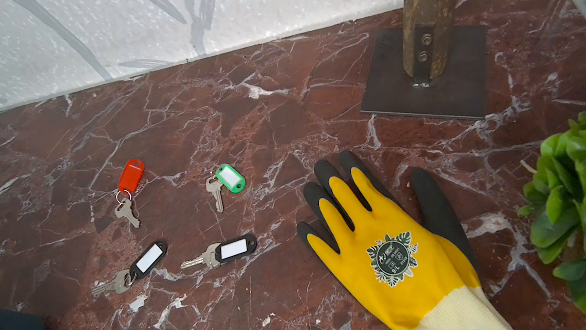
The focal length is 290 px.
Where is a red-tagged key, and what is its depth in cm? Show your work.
Pixel: (134, 168)
Edge pixels: (125, 190), (138, 160)
Span in pixels = sqrt((138 - 125)**2 + (190 - 160)**2) = 33 px
True span ~ 4.3 cm
Distance from the camera = focal length * true span / span in pixels = 290 * 4.3 / 33 = 37.8 cm
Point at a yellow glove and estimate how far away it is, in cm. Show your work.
Pixel: (402, 268)
Edge pixels: (382, 321), (468, 244)
Span in pixels = sqrt((468 - 382)**2 + (321 - 244)**2) = 115 px
True span ~ 9.8 cm
Distance from the camera = focal length * true span / span in pixels = 290 * 9.8 / 115 = 24.7 cm
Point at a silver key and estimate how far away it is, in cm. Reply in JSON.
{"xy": [123, 211], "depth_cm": 38.7}
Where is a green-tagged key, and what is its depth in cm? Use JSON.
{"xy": [228, 175], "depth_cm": 37.2}
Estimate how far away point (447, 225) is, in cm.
26.5
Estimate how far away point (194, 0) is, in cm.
45.8
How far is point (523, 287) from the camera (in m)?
0.250
